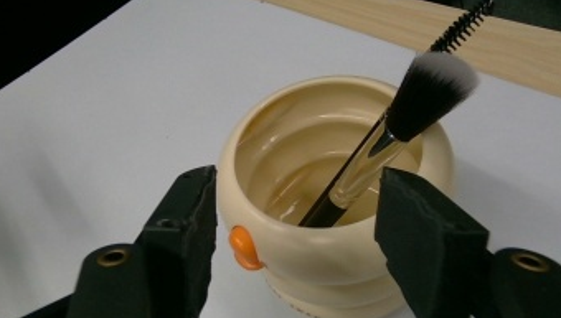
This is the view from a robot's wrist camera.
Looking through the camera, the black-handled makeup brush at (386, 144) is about 5.8 in away.
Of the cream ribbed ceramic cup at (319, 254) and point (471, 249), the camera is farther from the cream ribbed ceramic cup at (319, 254).
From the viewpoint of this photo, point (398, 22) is 15.2 in away.
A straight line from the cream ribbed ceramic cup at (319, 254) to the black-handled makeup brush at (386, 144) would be 2.1 in long.
